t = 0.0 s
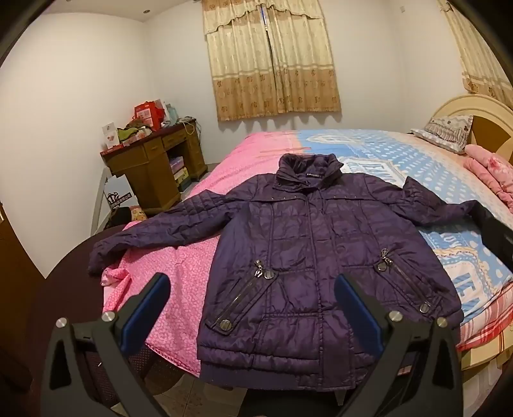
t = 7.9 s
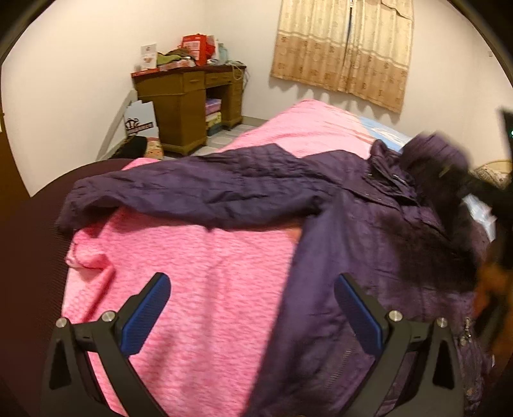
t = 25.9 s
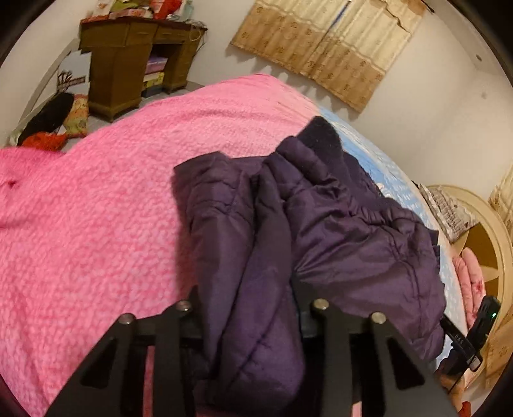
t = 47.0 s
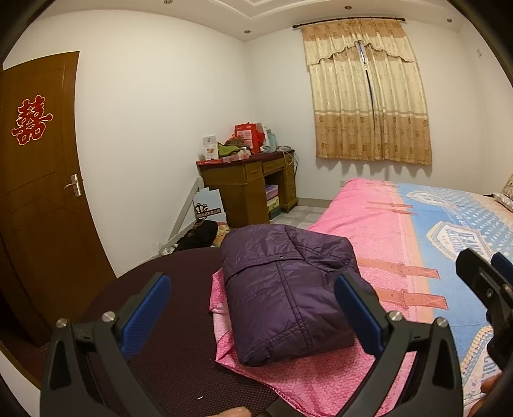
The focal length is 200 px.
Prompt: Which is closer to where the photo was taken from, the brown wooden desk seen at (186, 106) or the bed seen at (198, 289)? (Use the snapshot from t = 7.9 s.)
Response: bed

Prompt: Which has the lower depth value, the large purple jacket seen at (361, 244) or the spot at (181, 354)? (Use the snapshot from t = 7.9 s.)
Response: spot at (181, 354)

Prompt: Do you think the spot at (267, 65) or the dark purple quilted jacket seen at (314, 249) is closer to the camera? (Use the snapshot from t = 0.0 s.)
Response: dark purple quilted jacket seen at (314, 249)

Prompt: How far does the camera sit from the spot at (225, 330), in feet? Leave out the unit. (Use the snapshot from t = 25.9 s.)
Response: 0.2

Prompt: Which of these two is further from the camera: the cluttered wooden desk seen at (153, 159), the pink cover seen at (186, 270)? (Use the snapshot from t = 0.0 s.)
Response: cluttered wooden desk

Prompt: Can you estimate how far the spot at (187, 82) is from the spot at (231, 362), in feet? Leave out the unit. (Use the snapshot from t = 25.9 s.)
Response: 7.6

